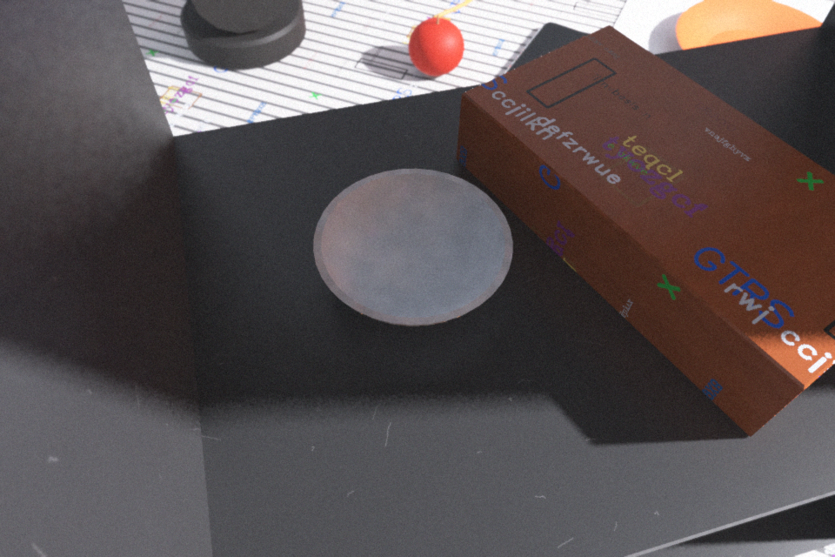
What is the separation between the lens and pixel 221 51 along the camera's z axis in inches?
27.86

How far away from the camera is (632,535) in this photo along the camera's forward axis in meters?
0.21

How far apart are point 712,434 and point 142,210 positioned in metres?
0.21

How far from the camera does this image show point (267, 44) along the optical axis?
711 mm

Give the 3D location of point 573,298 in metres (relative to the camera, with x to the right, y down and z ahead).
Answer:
(0.063, 0.008, 0.262)

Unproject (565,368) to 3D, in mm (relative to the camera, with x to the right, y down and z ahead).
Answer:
(55, 34, 243)

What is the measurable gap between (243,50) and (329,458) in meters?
0.60

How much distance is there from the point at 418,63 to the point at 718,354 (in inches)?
21.87

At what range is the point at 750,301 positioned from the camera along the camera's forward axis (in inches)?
8.45

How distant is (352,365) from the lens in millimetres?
242

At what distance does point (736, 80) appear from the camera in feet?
1.13

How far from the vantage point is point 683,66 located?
0.35 m

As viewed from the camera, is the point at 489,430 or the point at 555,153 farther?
the point at 555,153

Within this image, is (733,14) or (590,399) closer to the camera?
(590,399)

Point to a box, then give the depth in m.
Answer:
(669,213), 0.237 m

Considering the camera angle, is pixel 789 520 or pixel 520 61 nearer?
pixel 789 520

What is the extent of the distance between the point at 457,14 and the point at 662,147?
609 millimetres

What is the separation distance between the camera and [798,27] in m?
0.76
